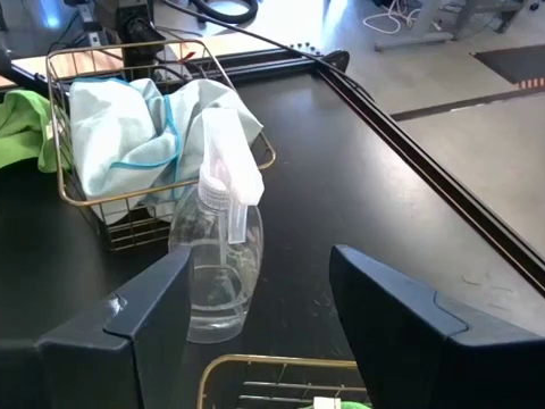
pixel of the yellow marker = No yellow marker in this image.
pixel of the bottle = (215, 261)
